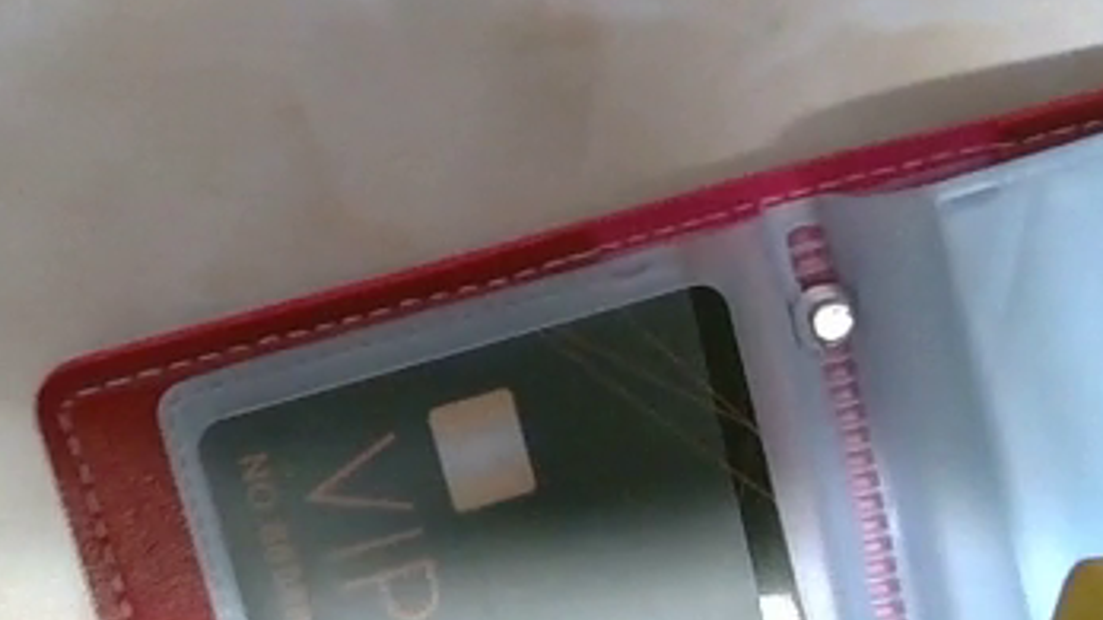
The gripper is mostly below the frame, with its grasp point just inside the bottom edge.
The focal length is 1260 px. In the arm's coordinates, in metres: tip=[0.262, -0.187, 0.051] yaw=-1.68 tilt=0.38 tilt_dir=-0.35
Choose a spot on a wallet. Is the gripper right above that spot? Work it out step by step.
Wallet: pixel (138, 605)
Going straight down, the gripper lands at: (396, 470)
Error right in the image ≈ -0.027 m
Error up in the image ≈ -0.015 m
Image right, in the arm's axes = (cos(yaw), sin(yaw)) = (cos(-1.68), sin(-1.68)) = (-0.109, -0.994)
Image up, in the arm's axes = (-sin(yaw), cos(yaw)) = (0.994, -0.109)
Move = error right × image right + error up × image up = -0.027 × (-0.109, -0.994) + (-0.015) × (0.994, -0.109) = (-0.012, 0.028) m
New position = tip + move = (0.262, -0.187) + (-0.012, 0.028) = (0.250, -0.159) m
Length of the move = √((-0.012)² + 0.028²) = 0.030 m
Lined up (within 0.02 m)? 0.030 ≥ 0.02, so no
